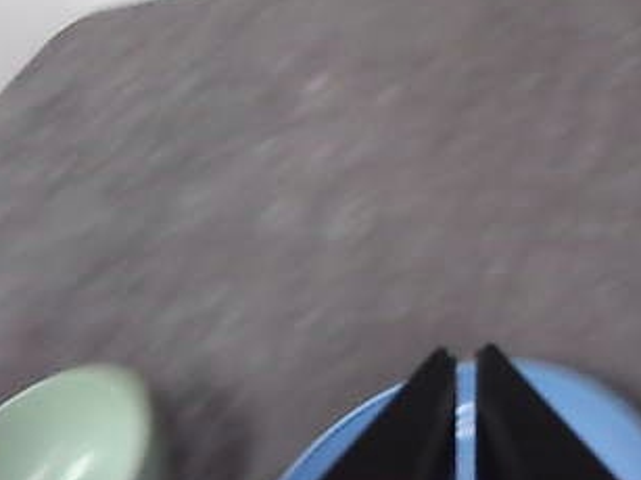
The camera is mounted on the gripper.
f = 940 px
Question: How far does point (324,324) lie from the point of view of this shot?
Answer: 542 mm

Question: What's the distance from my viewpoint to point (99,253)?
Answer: 710 mm

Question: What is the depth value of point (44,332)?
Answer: 674 mm

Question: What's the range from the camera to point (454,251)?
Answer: 530 mm

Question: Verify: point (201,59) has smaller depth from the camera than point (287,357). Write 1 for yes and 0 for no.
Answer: 0

